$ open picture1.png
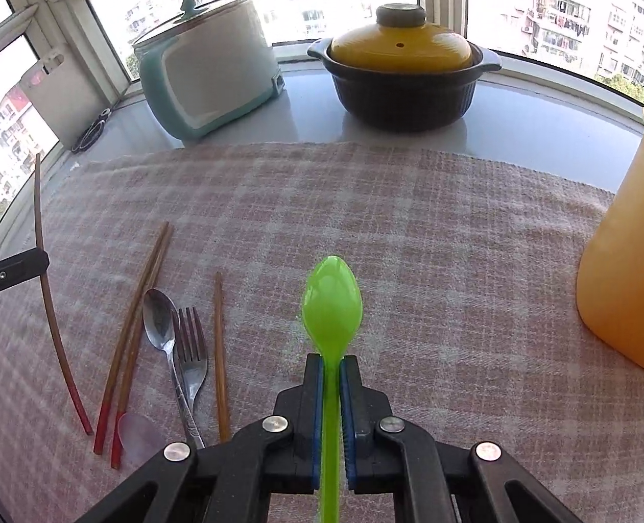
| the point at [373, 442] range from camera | 2.9 inches |
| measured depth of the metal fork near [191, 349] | 8.1 inches |
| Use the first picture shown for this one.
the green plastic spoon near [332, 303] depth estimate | 4.5 inches |
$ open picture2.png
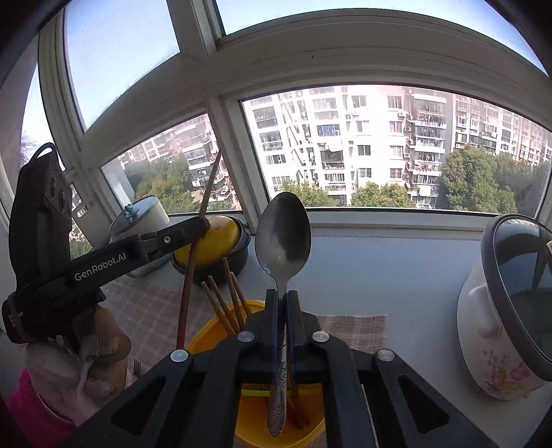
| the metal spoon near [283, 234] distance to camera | 5.3 inches |
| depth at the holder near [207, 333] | 7.4 inches |
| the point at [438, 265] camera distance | 12.8 inches |
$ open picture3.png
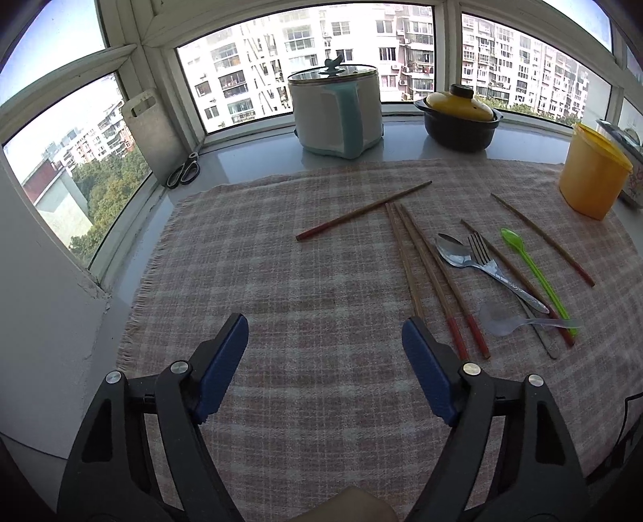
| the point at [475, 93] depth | 19.9 inches |
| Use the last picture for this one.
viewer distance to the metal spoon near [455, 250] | 10.9 inches |
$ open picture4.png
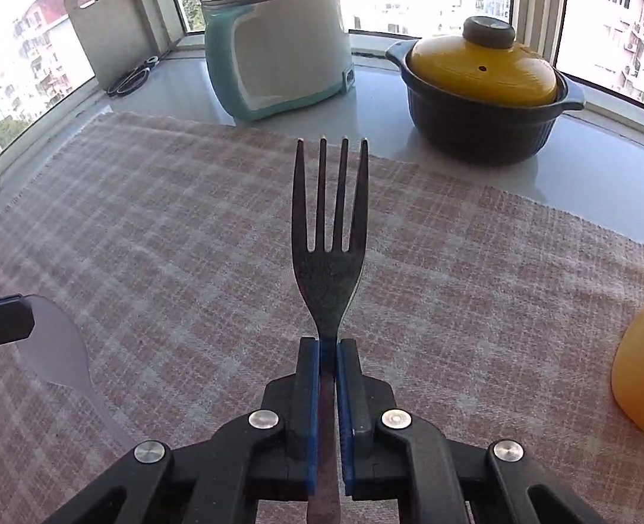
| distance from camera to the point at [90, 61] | 20.1 inches |
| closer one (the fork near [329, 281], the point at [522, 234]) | The fork near [329, 281] |
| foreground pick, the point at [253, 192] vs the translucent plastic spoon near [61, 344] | The translucent plastic spoon near [61, 344] |
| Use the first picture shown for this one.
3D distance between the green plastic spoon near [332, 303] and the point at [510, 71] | 17.9 inches |
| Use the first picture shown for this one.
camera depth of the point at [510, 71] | 13.1 inches |
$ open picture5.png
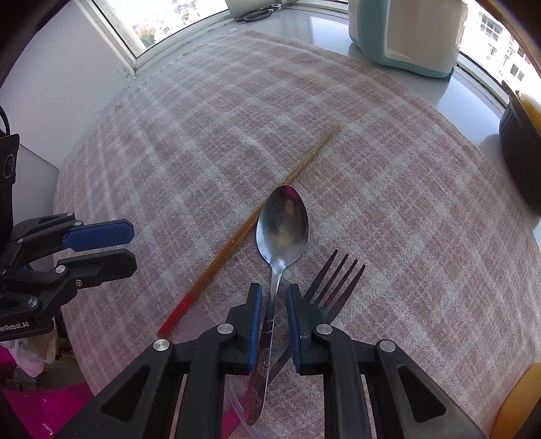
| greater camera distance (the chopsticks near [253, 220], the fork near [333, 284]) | The chopsticks |
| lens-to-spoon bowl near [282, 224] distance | 5.2 inches |
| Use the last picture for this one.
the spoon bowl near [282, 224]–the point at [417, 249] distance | 3.7 inches |
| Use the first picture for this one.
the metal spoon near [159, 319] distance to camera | 8.6 inches |
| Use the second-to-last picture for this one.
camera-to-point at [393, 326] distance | 9.1 inches |
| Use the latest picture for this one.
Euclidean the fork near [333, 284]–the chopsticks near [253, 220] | 2.7 inches |
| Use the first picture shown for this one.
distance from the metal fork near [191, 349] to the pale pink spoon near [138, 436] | 3.2 inches |
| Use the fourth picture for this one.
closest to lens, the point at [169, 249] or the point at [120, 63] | The point at [169, 249] |
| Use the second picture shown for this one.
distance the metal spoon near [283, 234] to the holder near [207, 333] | 5.2 inches |
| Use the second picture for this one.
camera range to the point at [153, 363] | 11.7 inches |
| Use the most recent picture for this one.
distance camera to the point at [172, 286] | 5.6 inches |
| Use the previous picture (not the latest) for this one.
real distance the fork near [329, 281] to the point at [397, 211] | 6.6 inches |
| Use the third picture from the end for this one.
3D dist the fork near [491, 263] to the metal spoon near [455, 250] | 2.0 inches |
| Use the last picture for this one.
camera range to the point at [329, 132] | 5.9 inches |
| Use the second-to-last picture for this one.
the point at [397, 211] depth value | 11.3 inches |
